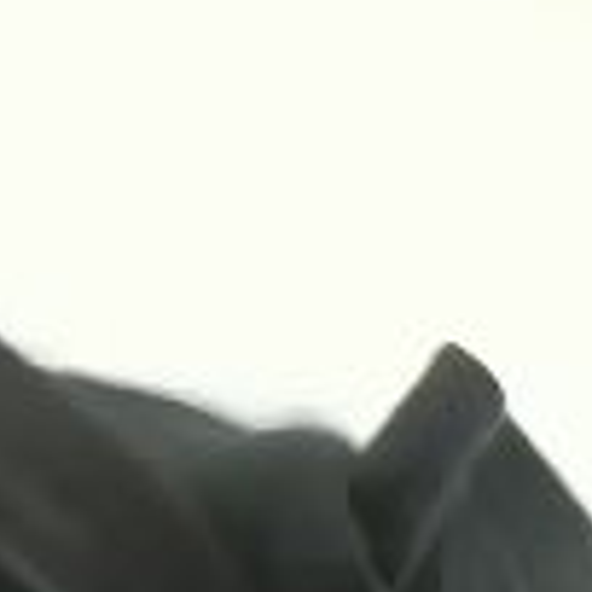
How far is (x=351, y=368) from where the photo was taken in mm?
623

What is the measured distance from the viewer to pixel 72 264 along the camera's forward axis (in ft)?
2.278

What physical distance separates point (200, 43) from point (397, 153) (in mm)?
140

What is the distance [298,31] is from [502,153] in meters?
0.138

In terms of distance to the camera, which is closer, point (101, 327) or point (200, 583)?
point (200, 583)

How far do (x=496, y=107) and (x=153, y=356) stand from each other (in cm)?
20.7

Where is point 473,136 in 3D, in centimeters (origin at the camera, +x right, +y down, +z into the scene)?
(8.5, -7.7, 64.7)

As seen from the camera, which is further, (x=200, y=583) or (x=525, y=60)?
(x=525, y=60)

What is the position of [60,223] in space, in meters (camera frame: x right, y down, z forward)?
(-0.125, -0.039, 0.707)

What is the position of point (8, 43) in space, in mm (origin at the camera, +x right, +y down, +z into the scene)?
(-167, -147, 776)

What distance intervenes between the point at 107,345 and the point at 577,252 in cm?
23.5

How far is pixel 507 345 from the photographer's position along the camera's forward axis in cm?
60.3

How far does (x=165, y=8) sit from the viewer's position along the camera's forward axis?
29.36 inches

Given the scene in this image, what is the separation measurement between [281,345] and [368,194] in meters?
0.086

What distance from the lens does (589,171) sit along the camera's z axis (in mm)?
621

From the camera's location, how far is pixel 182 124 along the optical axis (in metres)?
0.707

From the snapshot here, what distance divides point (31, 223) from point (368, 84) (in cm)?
19.4

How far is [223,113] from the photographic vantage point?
2.302ft

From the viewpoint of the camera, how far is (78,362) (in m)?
0.668

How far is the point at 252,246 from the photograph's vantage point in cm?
66.3
